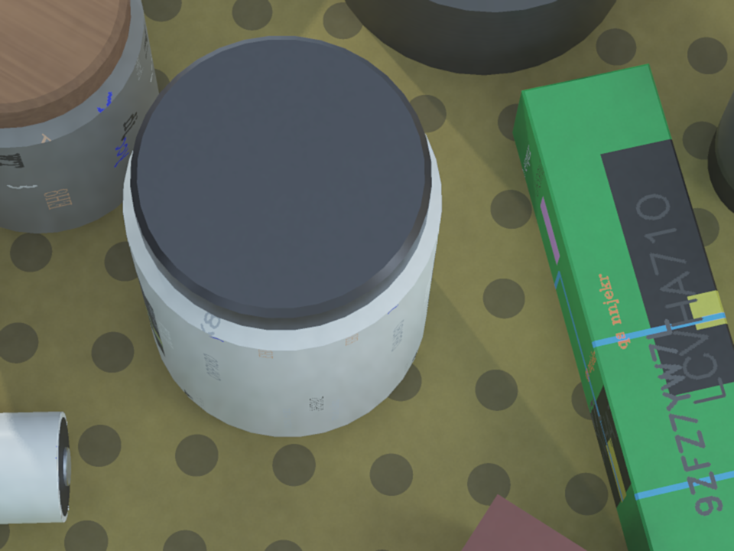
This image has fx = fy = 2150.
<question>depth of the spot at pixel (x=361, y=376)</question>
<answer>The depth is 0.616 meters.</answer>
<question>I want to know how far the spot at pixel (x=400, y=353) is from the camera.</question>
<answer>Somewhere near 0.631 meters.</answer>
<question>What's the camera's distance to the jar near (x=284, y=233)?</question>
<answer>Looks like 0.559 meters.</answer>
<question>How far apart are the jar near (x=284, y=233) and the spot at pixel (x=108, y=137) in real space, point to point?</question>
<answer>I get 0.096 meters.</answer>
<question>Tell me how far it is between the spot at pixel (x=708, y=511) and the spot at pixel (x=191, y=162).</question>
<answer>Close to 0.184 meters.</answer>
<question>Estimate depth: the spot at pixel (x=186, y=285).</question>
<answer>About 0.556 meters.</answer>
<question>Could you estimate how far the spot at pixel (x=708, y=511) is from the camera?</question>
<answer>Looks like 0.623 meters.</answer>
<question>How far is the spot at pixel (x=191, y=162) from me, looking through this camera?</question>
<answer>That's 0.564 meters.</answer>
